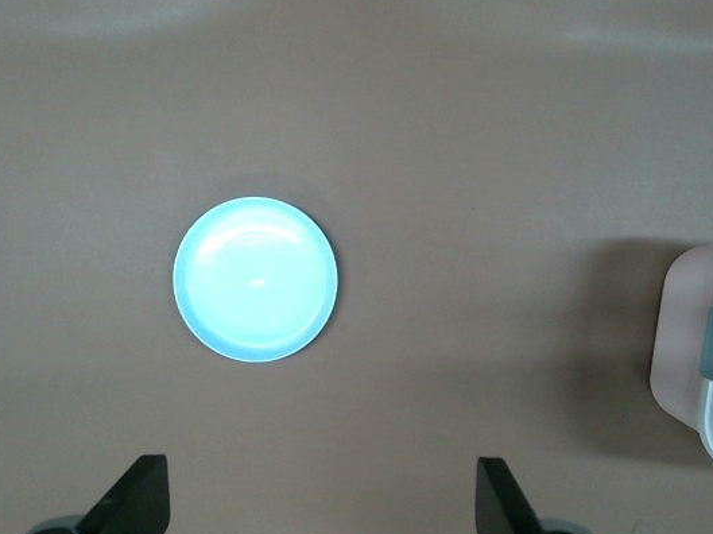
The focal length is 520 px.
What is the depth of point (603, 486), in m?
0.612
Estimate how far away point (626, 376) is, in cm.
60.5
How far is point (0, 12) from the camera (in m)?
0.593
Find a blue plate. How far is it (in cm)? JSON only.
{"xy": [255, 278], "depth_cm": 59.8}
